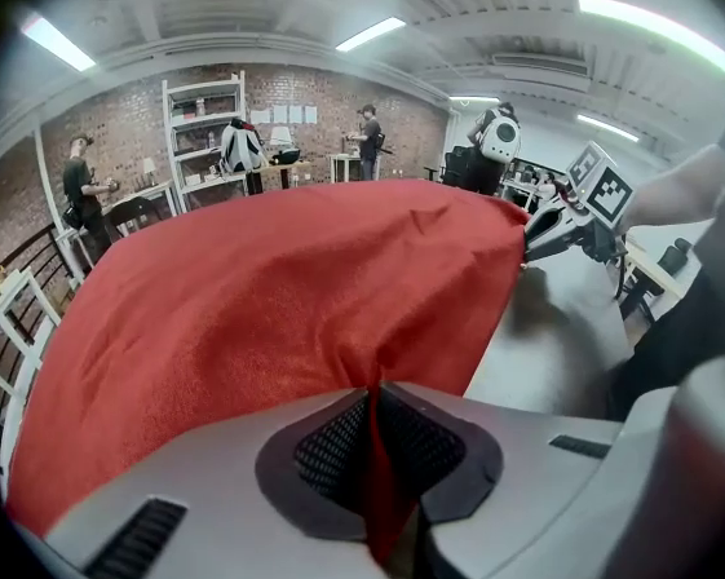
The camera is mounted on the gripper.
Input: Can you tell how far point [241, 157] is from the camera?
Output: Estimated at 1182 millimeters.
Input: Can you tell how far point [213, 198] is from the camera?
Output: Estimated at 2549 millimeters.
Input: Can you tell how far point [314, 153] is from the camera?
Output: Estimated at 3110 millimeters.
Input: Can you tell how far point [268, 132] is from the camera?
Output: Estimated at 2468 millimeters.
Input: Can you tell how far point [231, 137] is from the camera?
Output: Estimated at 1118 millimeters.
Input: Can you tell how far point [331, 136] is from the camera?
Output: Estimated at 3088 millimeters.
